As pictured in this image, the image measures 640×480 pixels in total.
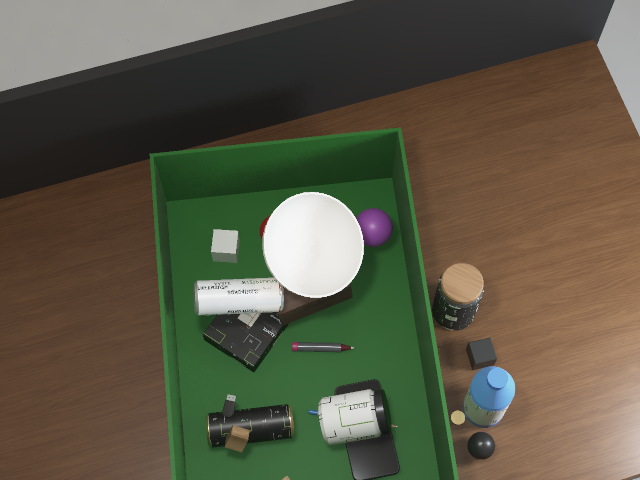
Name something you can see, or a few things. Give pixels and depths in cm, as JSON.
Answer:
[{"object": "can", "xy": [237, 296], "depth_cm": 176.8}]

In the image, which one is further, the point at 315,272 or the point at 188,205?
the point at 188,205

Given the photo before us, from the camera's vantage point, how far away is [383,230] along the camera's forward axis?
1.883 m

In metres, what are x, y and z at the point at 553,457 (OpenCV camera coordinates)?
(0.364, 0.339, 1.832)

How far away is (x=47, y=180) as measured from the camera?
6.557ft

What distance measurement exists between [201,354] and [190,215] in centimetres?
24.8

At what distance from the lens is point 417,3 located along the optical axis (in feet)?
6.057

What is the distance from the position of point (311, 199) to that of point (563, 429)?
1.763 feet

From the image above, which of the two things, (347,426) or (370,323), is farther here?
(370,323)

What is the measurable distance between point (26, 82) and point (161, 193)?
3.593 ft

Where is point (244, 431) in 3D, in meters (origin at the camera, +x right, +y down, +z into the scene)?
(-0.114, 0.290, 1.777)

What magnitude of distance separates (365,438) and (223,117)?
1.946ft

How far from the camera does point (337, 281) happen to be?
1.811 m

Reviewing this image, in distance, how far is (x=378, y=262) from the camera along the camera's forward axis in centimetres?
195.7

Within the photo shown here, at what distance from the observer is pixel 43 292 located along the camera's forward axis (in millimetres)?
1940

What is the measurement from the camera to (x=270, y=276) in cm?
194.8

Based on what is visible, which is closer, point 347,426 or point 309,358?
point 347,426

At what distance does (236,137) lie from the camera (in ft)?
6.737
